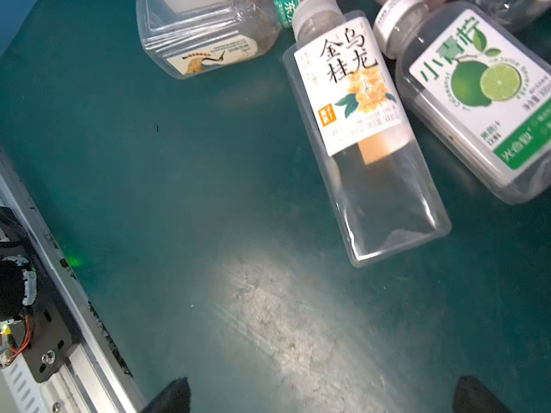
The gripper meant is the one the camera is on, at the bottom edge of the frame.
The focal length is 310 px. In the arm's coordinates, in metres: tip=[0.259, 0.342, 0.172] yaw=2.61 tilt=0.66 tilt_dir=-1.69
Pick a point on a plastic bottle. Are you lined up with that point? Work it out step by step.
Plastic bottle: at (377, 178)
Going straight down, the gripper lands at: (372, 314)
Offset right in the picture ≈ 0.010 m
Offset up in the picture ≈ 0.089 m
Picture right, in the arm's axes = (cos(yaw), sin(yaw)) = (cos(2.61), sin(2.61)) = (-0.862, 0.507)
Picture up, in the arm's axes = (-sin(yaw), cos(yaw)) = (-0.507, -0.862)
Move = offset right × picture right + offset up × picture up = 0.010 × (-0.862, 0.507) + 0.089 × (-0.507, -0.862) = (-0.054, -0.072) m
Goal = tip + move = (0.259, 0.342) + (-0.054, -0.072) = (0.205, 0.270) m
Length of the move = √((-0.054)² + (-0.072)²) = 0.090 m
Lined up (within 0.02 m)? 0.090 ≥ 0.02, so no
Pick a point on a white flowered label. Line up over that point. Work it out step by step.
White flowered label: at (346, 78)
Going straight down, the gripper lands at: (372, 314)
Offset right in the picture ≈ -0.008 m
Offset up in the picture ≈ 0.156 m
Picture right, in the arm's axes = (cos(yaw), sin(yaw)) = (cos(2.61), sin(2.61)) = (-0.862, 0.507)
Picture up, in the arm's axes = (-sin(yaw), cos(yaw)) = (-0.507, -0.862)
Move = offset right × picture right + offset up × picture up = -0.008 × (-0.862, 0.507) + 0.156 × (-0.507, -0.862) = (-0.072, -0.139) m
Goal = tip + move = (0.259, 0.342) + (-0.072, -0.139) = (0.187, 0.203) m
Length of the move = √((-0.072)² + (-0.139)²) = 0.157 m
Lined up to begin with (within 0.02 m)? 0.157 ≥ 0.02, so no
